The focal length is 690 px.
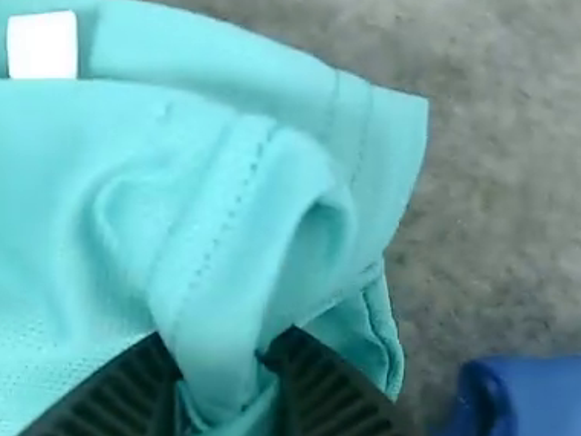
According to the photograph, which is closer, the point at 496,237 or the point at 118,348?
the point at 118,348

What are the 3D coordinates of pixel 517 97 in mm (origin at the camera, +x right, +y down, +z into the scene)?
(71, -38, 216)

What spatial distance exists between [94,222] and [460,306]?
0.13 metres

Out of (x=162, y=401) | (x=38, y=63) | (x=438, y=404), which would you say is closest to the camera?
(x=162, y=401)

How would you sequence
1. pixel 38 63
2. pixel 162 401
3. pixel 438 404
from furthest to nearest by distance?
pixel 438 404 > pixel 38 63 > pixel 162 401

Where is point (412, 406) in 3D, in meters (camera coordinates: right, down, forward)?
(0.037, 0.057, 0.208)

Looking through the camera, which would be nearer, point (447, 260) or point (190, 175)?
point (190, 175)

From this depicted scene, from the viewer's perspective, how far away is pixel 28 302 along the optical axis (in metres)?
0.12

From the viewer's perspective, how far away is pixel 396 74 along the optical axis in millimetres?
209

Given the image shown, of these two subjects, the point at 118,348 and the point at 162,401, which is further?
the point at 118,348

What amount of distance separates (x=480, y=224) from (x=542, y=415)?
6.2 centimetres

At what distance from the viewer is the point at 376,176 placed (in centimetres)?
13.1

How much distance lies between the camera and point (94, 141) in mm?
121

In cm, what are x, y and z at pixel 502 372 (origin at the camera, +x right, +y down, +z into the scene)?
(5.4, 3.9, 17.6)

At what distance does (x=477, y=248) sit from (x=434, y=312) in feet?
0.08

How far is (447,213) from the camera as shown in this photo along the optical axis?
0.21m

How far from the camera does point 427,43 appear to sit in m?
0.21

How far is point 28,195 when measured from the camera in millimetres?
122

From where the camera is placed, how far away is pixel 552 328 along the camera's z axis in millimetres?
218

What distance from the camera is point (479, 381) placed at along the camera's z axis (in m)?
0.18

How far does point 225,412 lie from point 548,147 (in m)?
0.15

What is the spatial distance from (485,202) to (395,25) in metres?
0.06

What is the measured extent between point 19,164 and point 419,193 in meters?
0.12
